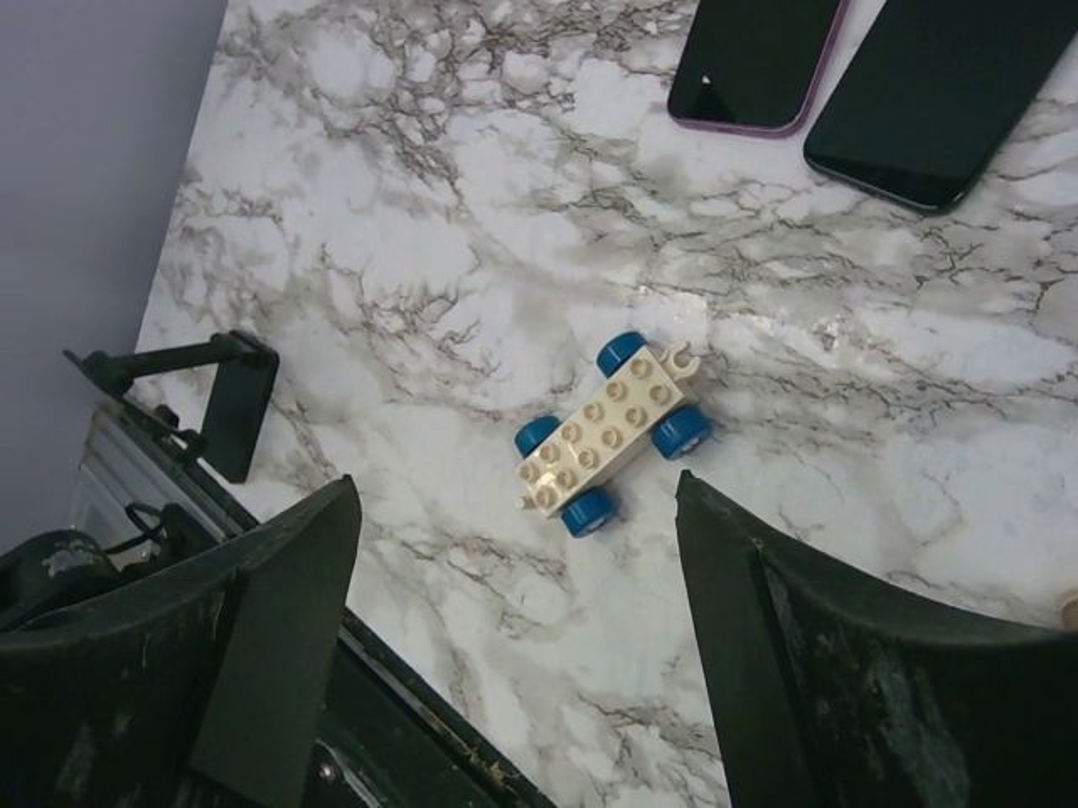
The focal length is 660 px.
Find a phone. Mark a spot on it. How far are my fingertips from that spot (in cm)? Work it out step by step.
Where the fingertips would meet: pixel (516, 495), depth ≈ 14.9 cm
Phone: pixel (945, 74), depth ≈ 26.0 cm
Forward = object depth − fingertip depth = 26.0 − 14.9 = 11.1 cm
Right of the fingertips ≈ 16.6 cm
Down from the fingertips ≈ -15.2 cm
Total distance = √(forward² + right² + down²) = √(11.1² + 16.6² + (-15.2)²) = 25.1 cm
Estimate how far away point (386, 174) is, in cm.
45.9
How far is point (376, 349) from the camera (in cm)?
45.3
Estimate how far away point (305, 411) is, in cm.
49.3
